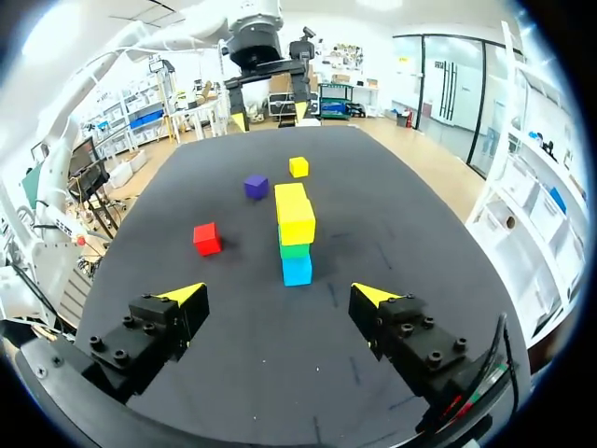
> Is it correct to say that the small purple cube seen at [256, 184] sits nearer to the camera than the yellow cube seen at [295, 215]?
no
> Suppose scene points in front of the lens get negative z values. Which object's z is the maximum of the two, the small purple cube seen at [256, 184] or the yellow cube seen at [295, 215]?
the yellow cube
